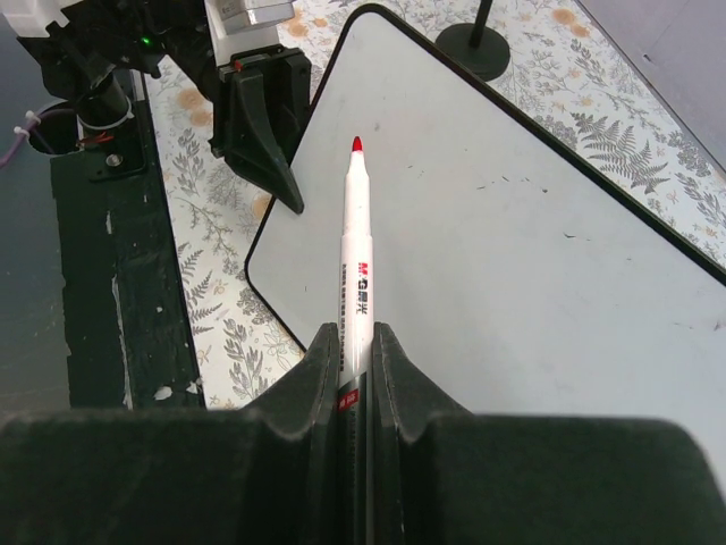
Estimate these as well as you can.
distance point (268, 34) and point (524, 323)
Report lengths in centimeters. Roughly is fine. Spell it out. Twenty-nine centimetres
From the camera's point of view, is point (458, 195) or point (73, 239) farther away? Point (73, 239)
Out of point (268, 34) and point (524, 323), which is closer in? Point (524, 323)
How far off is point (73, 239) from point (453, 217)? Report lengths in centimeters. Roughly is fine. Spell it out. Forty-four centimetres
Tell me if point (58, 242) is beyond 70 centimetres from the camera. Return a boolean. False
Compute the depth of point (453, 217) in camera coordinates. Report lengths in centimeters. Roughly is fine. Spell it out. Thirty centimetres
